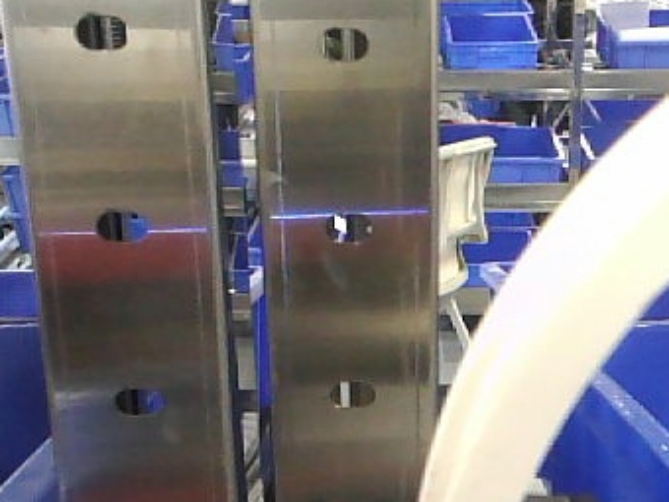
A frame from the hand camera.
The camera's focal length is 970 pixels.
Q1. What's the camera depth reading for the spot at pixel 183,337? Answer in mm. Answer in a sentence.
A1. Along the camera's viewing axis, the spot at pixel 183,337 is 236 mm out.

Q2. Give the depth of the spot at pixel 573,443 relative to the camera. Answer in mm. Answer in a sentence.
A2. Looking through the camera, the spot at pixel 573,443 is about 518 mm away.

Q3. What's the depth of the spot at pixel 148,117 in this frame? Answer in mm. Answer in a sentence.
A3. In camera coordinates, the spot at pixel 148,117 has a depth of 250 mm.

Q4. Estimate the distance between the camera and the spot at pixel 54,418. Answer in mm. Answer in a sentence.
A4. The z-distance from the camera to the spot at pixel 54,418 is 255 mm.

